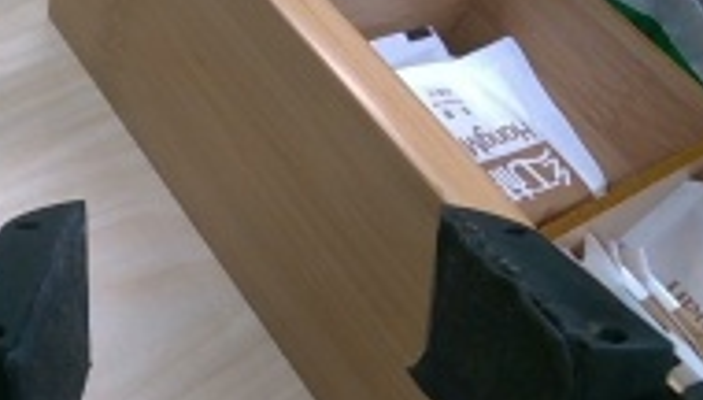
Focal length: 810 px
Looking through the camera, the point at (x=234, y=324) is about 197 millimeters away.
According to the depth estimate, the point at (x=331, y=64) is 153 millimeters from the camera.
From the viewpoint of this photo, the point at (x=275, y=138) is 171 millimeters away.
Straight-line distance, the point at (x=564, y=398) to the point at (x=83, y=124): 171 millimeters.
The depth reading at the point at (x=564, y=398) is 79 millimeters.
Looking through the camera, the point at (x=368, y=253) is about 162 millimeters away.
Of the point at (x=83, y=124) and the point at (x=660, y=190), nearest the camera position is the point at (x=660, y=190).
